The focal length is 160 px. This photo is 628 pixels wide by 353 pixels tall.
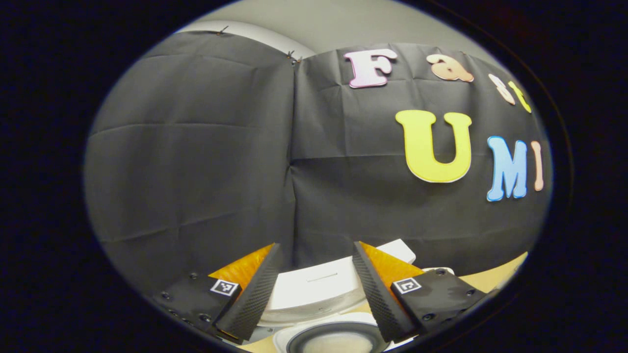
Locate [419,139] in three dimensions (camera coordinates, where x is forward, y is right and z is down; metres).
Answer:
(0.510, 0.424, -0.177)

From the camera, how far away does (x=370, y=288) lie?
0.253ft

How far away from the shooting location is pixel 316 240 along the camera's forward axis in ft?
2.50

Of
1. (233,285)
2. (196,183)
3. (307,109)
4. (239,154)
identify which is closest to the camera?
(233,285)

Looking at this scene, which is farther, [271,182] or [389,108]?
[271,182]

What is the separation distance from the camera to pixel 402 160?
56.0 cm

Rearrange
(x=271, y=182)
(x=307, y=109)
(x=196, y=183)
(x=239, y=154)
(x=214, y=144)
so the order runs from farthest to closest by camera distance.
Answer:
(x=307, y=109) → (x=271, y=182) → (x=239, y=154) → (x=214, y=144) → (x=196, y=183)

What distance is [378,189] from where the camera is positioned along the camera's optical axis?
613 mm

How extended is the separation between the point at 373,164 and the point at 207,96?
80.0 centimetres

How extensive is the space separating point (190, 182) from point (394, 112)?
34.97 inches

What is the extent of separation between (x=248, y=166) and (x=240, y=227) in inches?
12.13

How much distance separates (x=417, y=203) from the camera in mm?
521

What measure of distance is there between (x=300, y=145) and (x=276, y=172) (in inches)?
8.67

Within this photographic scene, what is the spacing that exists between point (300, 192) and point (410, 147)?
0.59 meters

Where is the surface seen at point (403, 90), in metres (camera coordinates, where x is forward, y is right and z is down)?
(0.538, 0.415, -0.467)

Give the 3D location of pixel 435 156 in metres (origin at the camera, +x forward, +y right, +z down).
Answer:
(0.481, 0.484, -0.099)

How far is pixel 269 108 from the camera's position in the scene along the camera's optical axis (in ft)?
2.49

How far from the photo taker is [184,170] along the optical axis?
41.9cm

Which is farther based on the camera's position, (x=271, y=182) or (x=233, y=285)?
(x=271, y=182)

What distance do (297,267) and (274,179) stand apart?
2.105 ft

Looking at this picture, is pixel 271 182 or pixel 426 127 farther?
pixel 271 182

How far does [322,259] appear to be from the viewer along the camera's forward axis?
0.74 metres

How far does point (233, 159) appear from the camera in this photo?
596 millimetres
